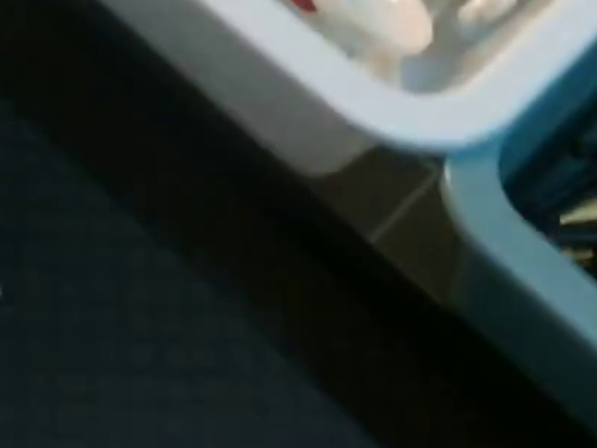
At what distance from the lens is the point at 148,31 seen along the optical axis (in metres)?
0.449

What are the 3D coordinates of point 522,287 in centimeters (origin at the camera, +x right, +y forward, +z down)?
(5.8, 36.6, 1.7)

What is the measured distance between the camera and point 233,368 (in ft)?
1.420

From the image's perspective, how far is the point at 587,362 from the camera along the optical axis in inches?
14.84

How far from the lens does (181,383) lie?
0.426 m

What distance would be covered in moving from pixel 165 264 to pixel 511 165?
11.3 centimetres

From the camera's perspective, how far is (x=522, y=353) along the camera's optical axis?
42.8cm

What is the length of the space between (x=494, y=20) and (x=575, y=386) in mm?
122

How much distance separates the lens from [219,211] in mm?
456

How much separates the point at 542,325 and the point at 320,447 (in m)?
0.088

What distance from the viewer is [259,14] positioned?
0.372 metres

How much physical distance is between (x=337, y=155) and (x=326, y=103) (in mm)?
72

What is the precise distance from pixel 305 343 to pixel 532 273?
0.332 feet

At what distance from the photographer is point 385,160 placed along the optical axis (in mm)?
479

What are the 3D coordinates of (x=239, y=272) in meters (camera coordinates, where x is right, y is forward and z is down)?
(-0.019, 0.448, 0.016)

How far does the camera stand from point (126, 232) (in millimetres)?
443

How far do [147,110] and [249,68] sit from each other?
54mm

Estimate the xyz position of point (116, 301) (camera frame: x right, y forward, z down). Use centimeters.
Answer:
(-5.8, 43.1, 2.5)
